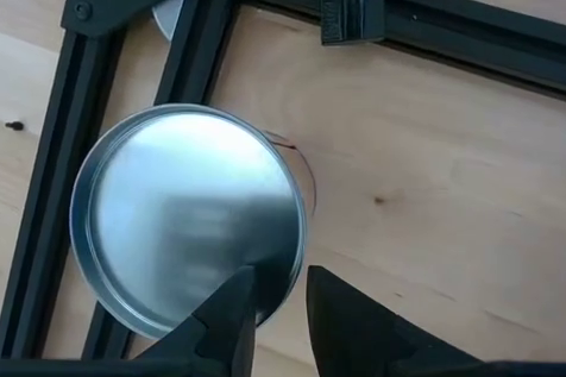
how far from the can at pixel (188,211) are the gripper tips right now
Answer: around 0.035 meters
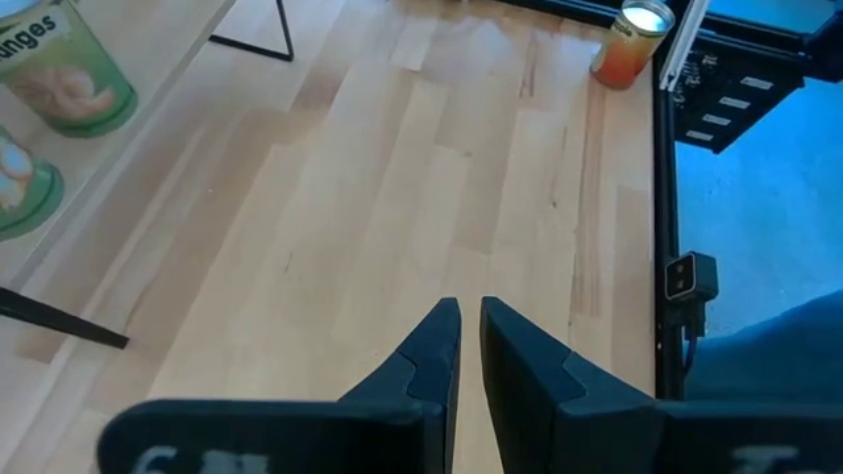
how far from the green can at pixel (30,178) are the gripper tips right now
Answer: around 0.321 meters
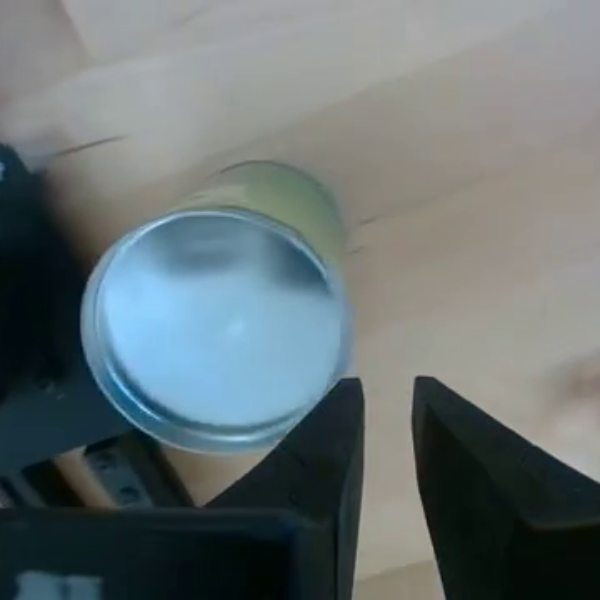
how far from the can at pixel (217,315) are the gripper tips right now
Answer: around 0.046 meters
